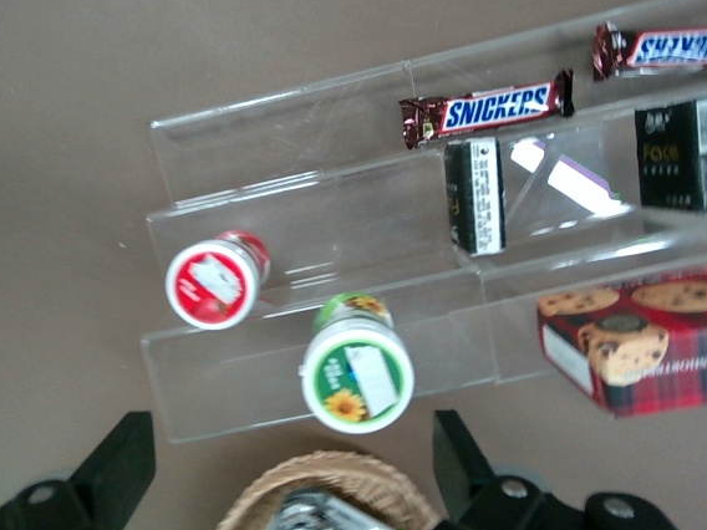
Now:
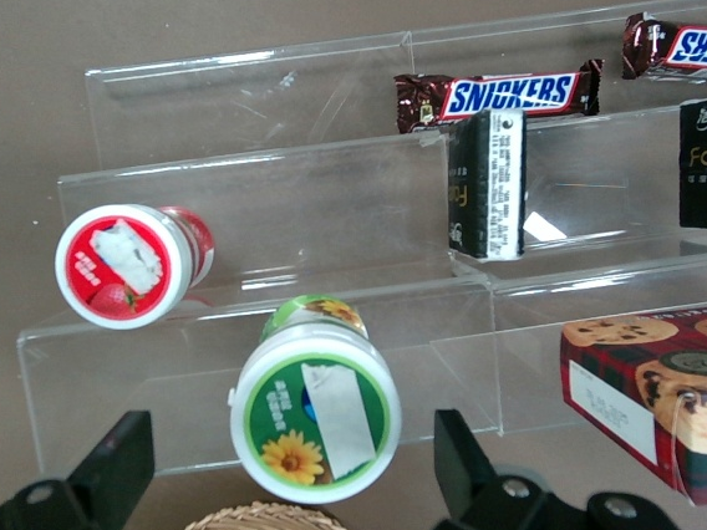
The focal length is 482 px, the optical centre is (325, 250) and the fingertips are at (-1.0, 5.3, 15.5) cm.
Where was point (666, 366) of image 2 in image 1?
[597, 328]
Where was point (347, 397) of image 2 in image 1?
[376, 366]
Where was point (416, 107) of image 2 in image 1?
[419, 125]
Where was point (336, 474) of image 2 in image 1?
[373, 413]
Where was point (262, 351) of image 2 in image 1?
[317, 340]
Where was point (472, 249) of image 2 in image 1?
[466, 246]
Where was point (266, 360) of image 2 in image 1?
[322, 346]
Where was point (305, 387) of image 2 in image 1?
[348, 361]
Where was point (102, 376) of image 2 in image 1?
[204, 362]
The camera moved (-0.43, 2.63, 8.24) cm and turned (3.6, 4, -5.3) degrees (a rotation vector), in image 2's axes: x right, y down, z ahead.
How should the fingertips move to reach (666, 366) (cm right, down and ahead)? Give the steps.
Match in image 1: (597, 328)
Lens distortion: small
With the camera's turn undone = (597, 328) rotated by (-3.6, -4, 5.3) degrees = (548, 379)
Disparity in x = 548 - 666 = -118 px
Pixels from centre = 548 - 325 = 223 px
Depth = (focal length * move right - pixels from centre * move ahead) / disparity = (482 * (-0.43) - 223 * 8.24) / (-118) = (-207.26 - 1837.52) / (-118) = -2044.78 / (-118) = 17.3 cm
Right of the camera ≈ 12.4 cm
Down from the camera ≈ 4.2 cm
From the fingertips = (right, down, depth) - fingertips = (12.4, 4.2, 17.3) - (-1.0, 5.3, 15.5) = (13.4, -1.1, 1.8) cm
Between the fingers? no
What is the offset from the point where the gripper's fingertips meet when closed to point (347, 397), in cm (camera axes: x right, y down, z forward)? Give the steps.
Match in image 1: (376, 366)
Lens distortion: small
With the camera's turn undone = (376, 366) rotated by (-3.6, -4, 5.3) degrees = (330, 401)
Disparity in x = 330 - 347 = -17 px
Pixels from centre = 330 - 325 = 5 px
Depth = (focal length * move right - pixels from centre * move ahead) / disparity = (482 * (-0.43) - 5 * 8.24) / (-17) = (-207.26 - 41.2) / (-17) = -248.46 / (-17) = 14.6 cm
Right of the camera = (x - centre x) * depth / focal length = (347 - 325) * 14.6 / 482 = 0.7 cm
Down from the camera = (y - centre y) * depth / focal length = (397 - 250) * 14.6 / 482 = 4.5 cm
From the fingertips = (right, down, depth) - fingertips = (0.7, 4.5, 14.6) - (-1.0, 5.3, 15.5) = (1.7, -0.8, -0.9) cm
Between the fingers? yes
